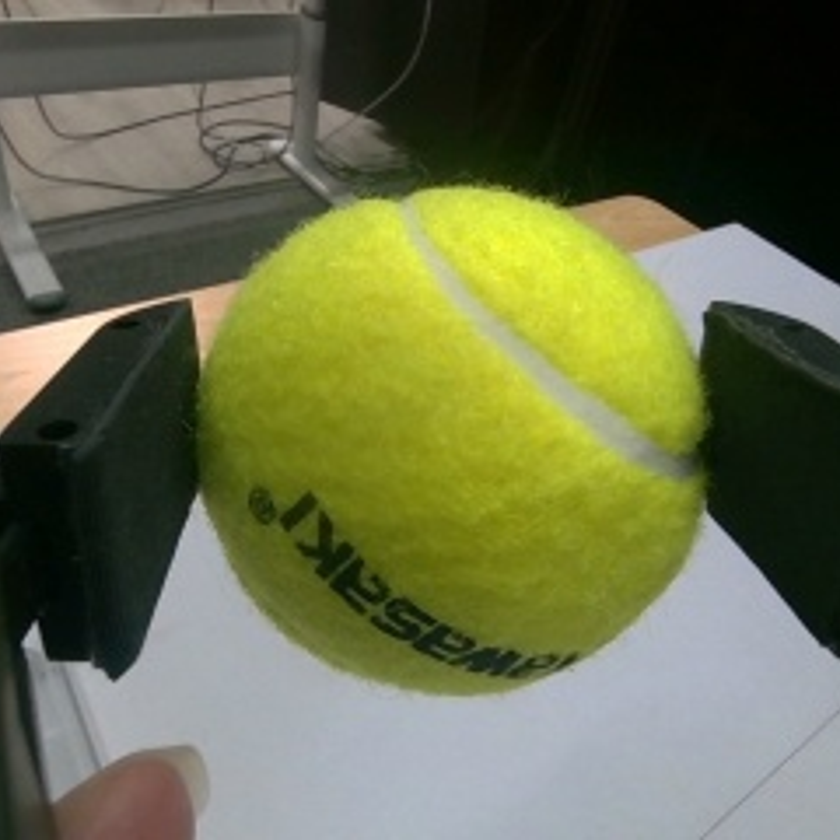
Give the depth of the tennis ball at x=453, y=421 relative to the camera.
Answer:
8.4cm
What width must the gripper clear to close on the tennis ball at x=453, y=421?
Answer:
6.6cm
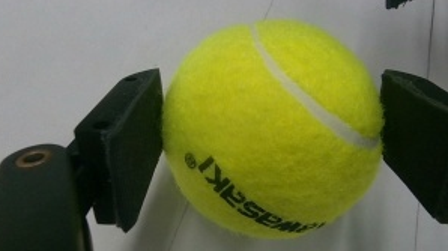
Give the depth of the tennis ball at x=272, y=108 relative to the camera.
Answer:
6.8cm
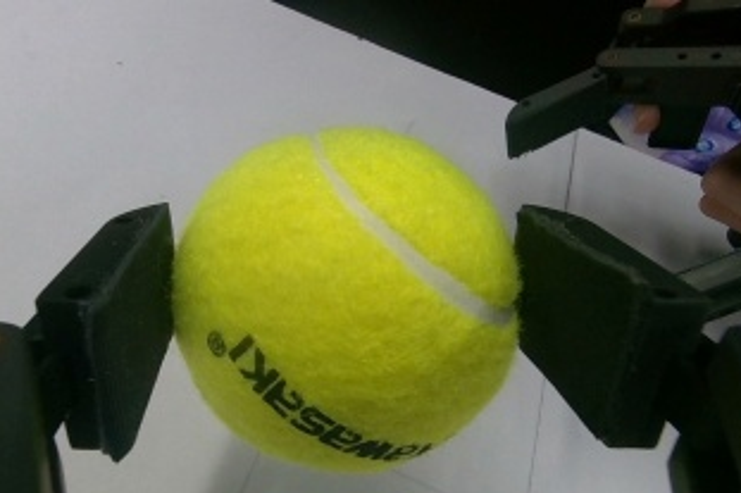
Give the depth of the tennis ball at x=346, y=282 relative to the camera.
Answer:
8.2cm
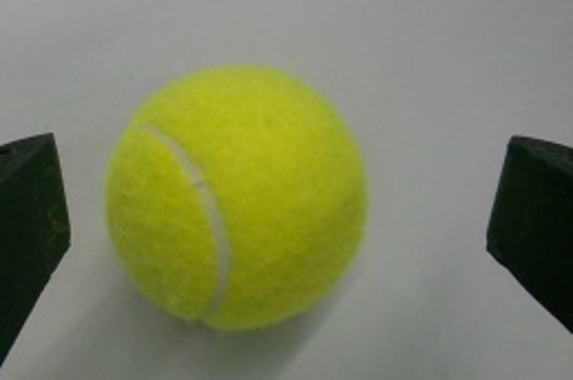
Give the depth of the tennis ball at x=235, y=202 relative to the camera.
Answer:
9.4cm
